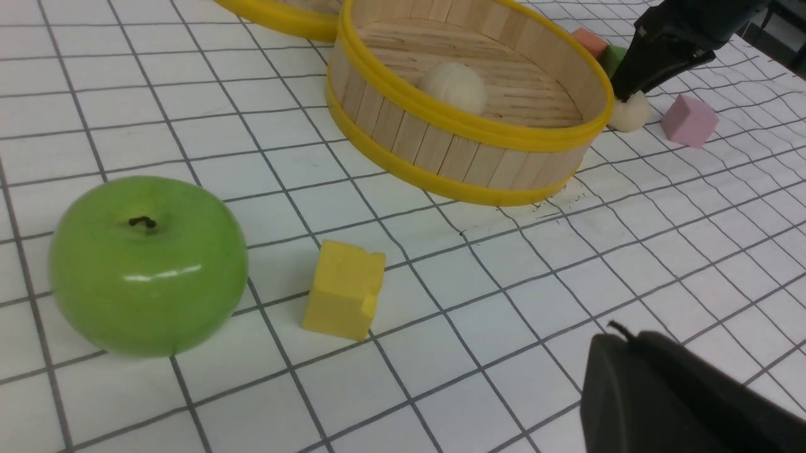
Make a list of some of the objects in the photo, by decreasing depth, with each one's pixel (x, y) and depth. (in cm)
- red block: [595, 45], 57.9 cm
- pink block: [690, 122], 54.6 cm
- round wooden container: [550, 98], 47.7 cm
- yellow block: [345, 289], 28.2 cm
- green apple: [143, 266], 22.3 cm

